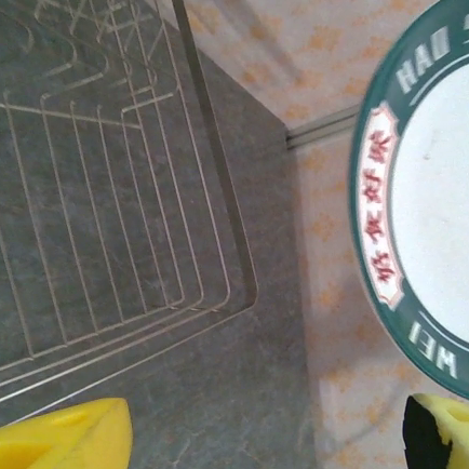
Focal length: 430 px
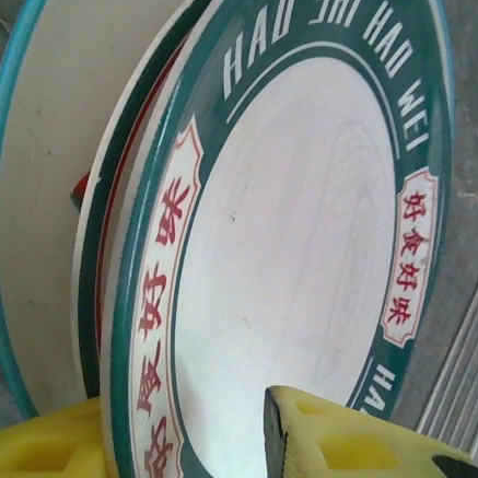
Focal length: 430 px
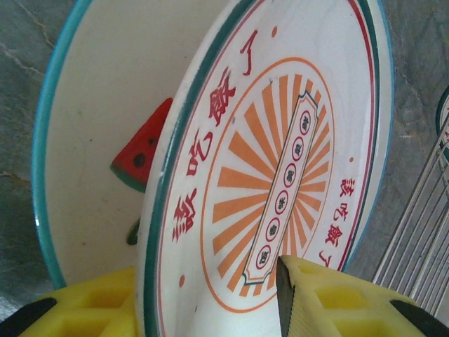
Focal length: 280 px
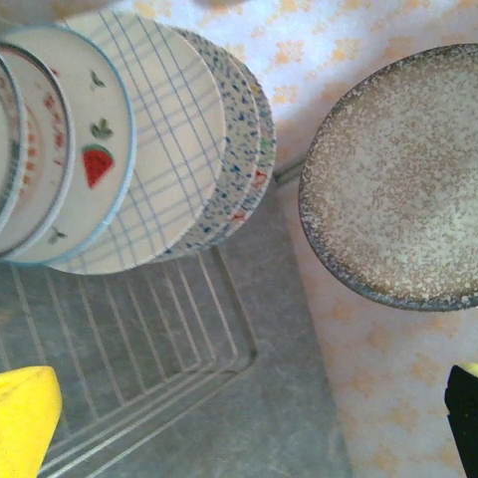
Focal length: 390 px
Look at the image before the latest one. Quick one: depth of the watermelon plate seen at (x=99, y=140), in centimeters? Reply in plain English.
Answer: 8.5 centimeters from the camera.
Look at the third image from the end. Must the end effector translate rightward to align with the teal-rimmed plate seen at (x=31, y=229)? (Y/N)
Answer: N
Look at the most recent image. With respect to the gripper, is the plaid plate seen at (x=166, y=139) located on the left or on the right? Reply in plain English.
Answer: The answer is left.
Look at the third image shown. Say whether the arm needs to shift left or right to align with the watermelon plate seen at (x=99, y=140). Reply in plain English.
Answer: Pretty sure it's left.
